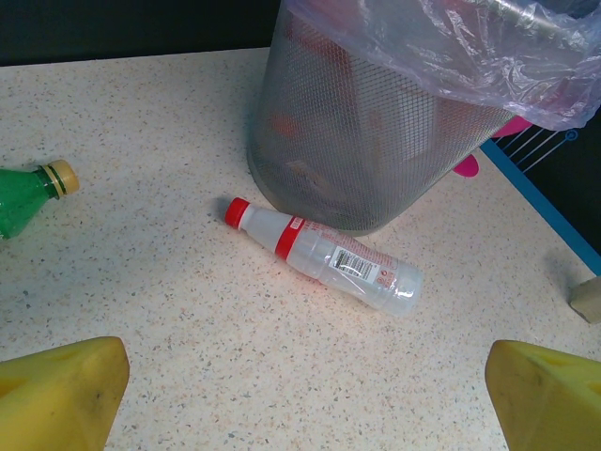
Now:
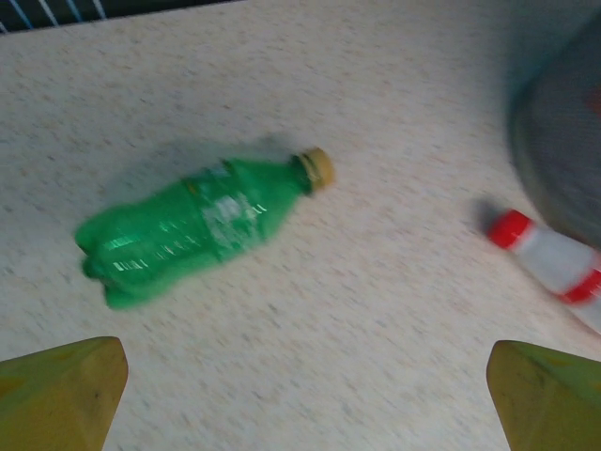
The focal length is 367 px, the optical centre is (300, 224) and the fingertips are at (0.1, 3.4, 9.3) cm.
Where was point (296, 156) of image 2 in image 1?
[41, 167]
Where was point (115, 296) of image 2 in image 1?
out of view
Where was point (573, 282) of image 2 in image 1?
[279, 239]
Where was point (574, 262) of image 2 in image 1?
[278, 225]
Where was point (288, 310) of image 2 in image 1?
[40, 292]
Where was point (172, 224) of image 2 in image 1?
out of view
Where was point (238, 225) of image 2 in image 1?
out of view
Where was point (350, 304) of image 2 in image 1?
[103, 282]
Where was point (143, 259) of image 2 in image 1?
out of view
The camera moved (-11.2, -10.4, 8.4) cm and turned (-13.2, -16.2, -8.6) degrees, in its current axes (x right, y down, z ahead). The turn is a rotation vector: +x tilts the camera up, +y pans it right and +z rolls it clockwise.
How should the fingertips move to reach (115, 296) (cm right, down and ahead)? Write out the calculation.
Same point in image 1: out of view, so can't triangulate
Estimated depth ~ 20.6 cm
Right of the camera = (x - centre x) * depth / focal length = (115 - 300) * 20.6 / 367 = -10.4 cm
Down from the camera = (y - centre y) * depth / focal length = (296 - 224) * 20.6 / 367 = 4.0 cm
Offset = (right, down, depth) - fingertips = (-10.4, 4.0, 20.6) - (0.1, 3.4, 9.3) = (-10.5, 0.6, 11.3) cm
Would closing now pinch that exact spot? no
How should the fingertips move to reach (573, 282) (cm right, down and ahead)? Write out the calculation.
Same point in image 1: (279, 239)
Lens distortion: small
Without the rotation = (279, 239) rotated by (13.2, 16.2, 8.6) degrees = (389, 157)
Parallax in x = 389 - 573 = -184 px
Pixels from centre = 389 - 300 = 89 px
Depth = (focal length * move right - pixels from centre * move ahead) / parallax = (367 * (-11.2) - 89 * 8.4) / (-184) = (-4110.4 - 747.6) / (-184) = -4858 / (-184) = 26.4 cm
Right of the camera ~ 19.9 cm
Down from the camera ~ 4.2 cm
Offset = (right, down, depth) - fingertips = (19.9, 4.2, 26.4) - (0.1, 3.4, 9.3) = (19.8, 0.8, 17.1) cm
Would closing now pinch that exact spot? no
